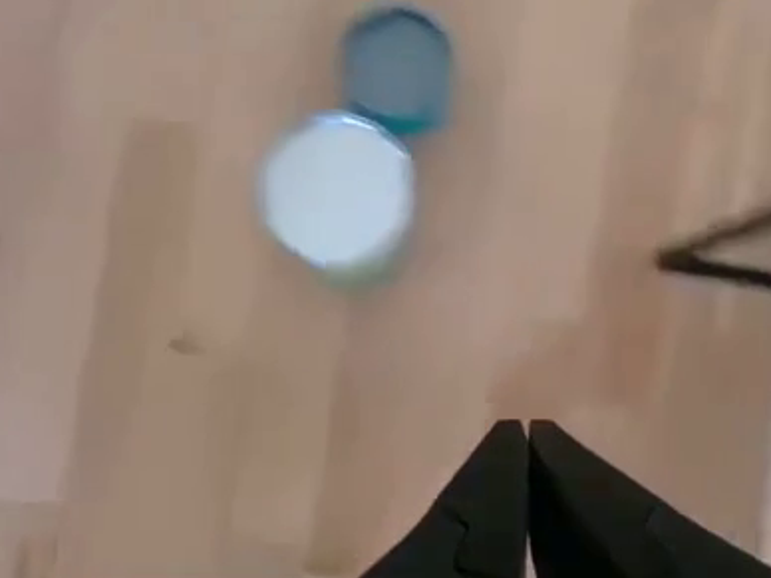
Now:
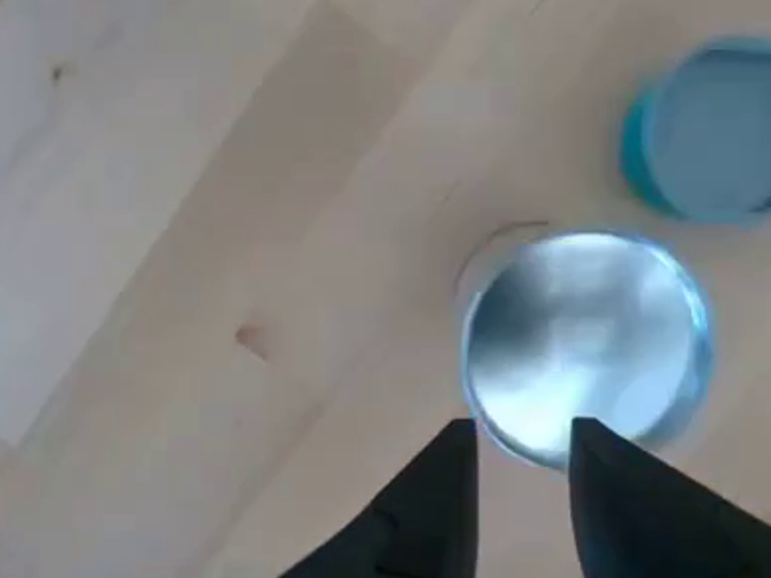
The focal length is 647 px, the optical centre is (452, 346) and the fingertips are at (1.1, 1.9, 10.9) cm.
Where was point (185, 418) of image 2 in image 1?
[165, 422]
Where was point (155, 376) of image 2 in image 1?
[132, 402]
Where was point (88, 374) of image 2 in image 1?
[86, 425]
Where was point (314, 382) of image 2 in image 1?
[239, 353]
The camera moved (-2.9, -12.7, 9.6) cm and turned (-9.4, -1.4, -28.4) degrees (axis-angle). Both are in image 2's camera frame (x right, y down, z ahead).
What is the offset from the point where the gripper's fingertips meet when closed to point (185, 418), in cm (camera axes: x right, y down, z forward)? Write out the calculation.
Same point in image 1: (165, 422)
Lens distortion: small
With the camera's turn undone = (165, 422) rotated by (9.4, 1.4, 28.4) degrees = (204, 178)
Parallax in y = 178 − 418 = -240 px
Pixels from centre = 178 − 346 = -168 px
Depth = (focal length × move down − pixels from centre × move ahead) / parallax = (647 × (-12.7) − (-168) × 9.6) / (-240) = (-8216.9 − (-1612.8)) / (-240) = -6604.1 / (-240) = 27.5 cm
Right of the camera = (x − centre x) × depth / focal length = (185 − 452) × 27.5 / 647 = -11.3 cm
Down from the camera = (y − centre y) × depth / focal length = (418 − 346) × 27.5 / 647 = 3.1 cm
Offset = (right, down, depth) − fingertips = (-11.3, 3.1, 27.5) − (1.1, 1.9, 10.9) = (-12.4, 1.2, 16.6) cm
Between the fingers? no
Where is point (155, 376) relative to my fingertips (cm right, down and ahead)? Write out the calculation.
Same point in image 1: (132, 402)
Lens distortion: small
With the camera's turn undone = (132, 402) rotated by (9.4, 1.4, 28.4) degrees = (183, 143)
Parallax in y = 143 − 376 = -233 px
Pixels from centre = 143 − 346 = -203 px
Depth = (focal length × move down − pixels from centre × move ahead) / parallax = (647 × (-12.7) − (-203) × 9.6) / (-233) = (-8216.9 − (-1948.8)) / (-233) = -6268.1 / (-233) = 26.9 cm
Right of the camera = (x − centre x) × depth / focal length = (155 − 452) × 26.9 / 647 = -12.3 cm
Down from the camera = (y − centre y) × depth / focal length = (376 − 346) × 26.9 / 647 = 1.2 cm
Offset = (right, down, depth) − fingertips = (-12.3, 1.2, 26.9) − (1.1, 1.9, 10.9) = (-13.4, -0.7, 16.0) cm
Between the fingers? no
